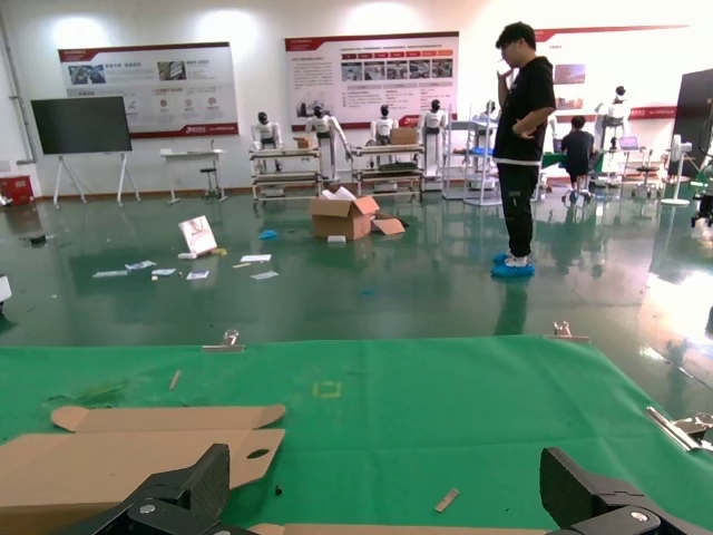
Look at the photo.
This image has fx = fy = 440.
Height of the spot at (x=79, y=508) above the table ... 4.7cm
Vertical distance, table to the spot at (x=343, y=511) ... 0.0cm
